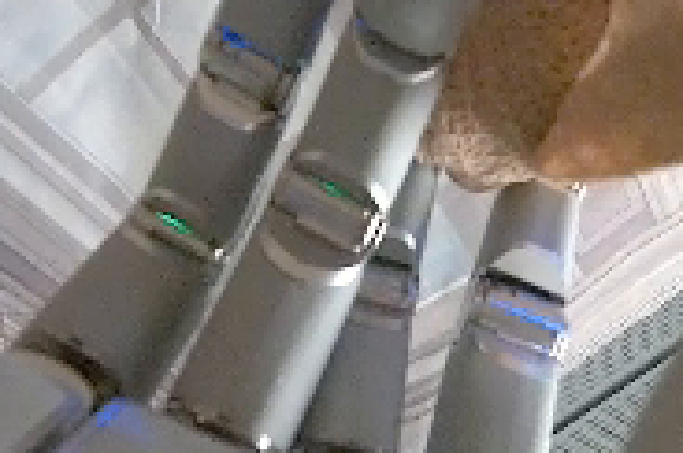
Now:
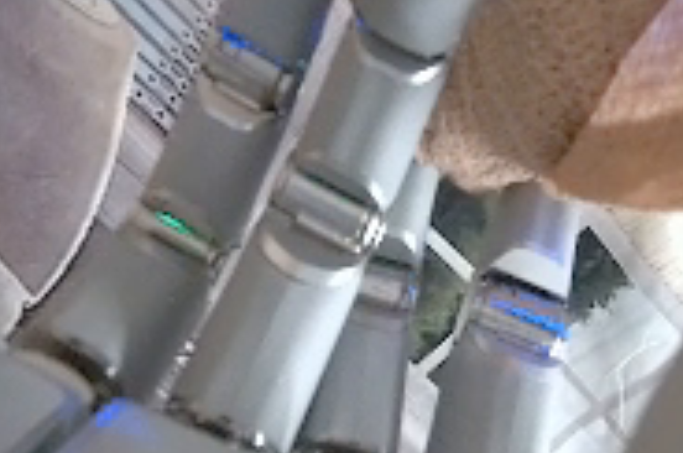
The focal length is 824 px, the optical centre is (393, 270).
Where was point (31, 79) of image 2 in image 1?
out of view
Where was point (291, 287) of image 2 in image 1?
moved
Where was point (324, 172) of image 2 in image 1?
moved
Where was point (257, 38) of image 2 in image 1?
moved
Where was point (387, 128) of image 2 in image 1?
moved
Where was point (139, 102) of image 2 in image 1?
out of view
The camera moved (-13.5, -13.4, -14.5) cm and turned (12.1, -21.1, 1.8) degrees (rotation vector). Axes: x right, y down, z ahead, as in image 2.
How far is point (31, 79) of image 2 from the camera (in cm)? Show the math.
Match in image 1: out of view, so can't triangulate
Depth ≈ 54.9 cm
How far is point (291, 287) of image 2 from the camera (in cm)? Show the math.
Match in image 1: it moved, so can't triangulate
Depth ≈ 10.4 cm
